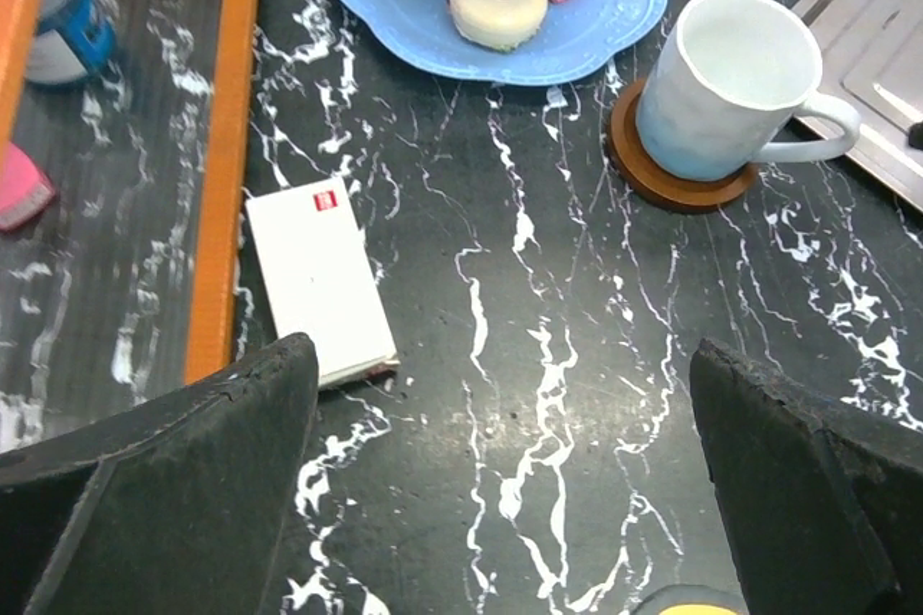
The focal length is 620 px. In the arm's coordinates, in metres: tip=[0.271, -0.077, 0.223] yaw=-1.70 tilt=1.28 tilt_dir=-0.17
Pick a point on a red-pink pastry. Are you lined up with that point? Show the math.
Red-pink pastry: pixel (26, 191)
Going straight down, the gripper lands at: (451, 455)
Gap right in the picture ~ -0.239 m
Gap up in the picture ~ 0.128 m
Picture right, in the arm's axes = (cos(yaw), sin(yaw)) = (cos(-1.70), sin(-1.70)) = (-0.129, -0.992)
Picture up, in the arm's axes = (-sin(yaw), cos(yaw)) = (0.992, -0.129)
Move = gap right * picture right + gap up * picture up = -0.239 * (-0.129, -0.992) + 0.128 * (0.992, -0.129) = (0.158, 0.221) m
New position = tip + move = (0.271, -0.077) + (0.158, 0.221) = (0.429, 0.144) m
Distance to move = sqrt(0.158**2 + 0.221**2) = 0.272 m
Lined up (within 0.02 m)? 0.272 >= 0.02, so no
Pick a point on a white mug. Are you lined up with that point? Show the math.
White mug: pixel (736, 72)
Going straight down, the gripper lands at: (451, 455)
Gap right in the picture ~ 0.163 m
Gap up in the picture ~ 0.226 m
Picture right, in the arm's axes = (cos(yaw), sin(yaw)) = (cos(-1.70), sin(-1.70)) = (-0.129, -0.992)
Picture up, in the arm's axes = (-sin(yaw), cos(yaw)) = (0.992, -0.129)
Move = gap right * picture right + gap up * picture up = 0.163 * (-0.129, -0.992) + 0.226 * (0.992, -0.129) = (0.203, -0.191) m
New position = tip + move = (0.271, -0.077) + (0.203, -0.191) = (0.474, -0.268) m
Distance to move = sqrt(0.203**2 + (-0.191)**2) = 0.279 m
Lined up (within 0.02 m)? 0.279 >= 0.02, so no
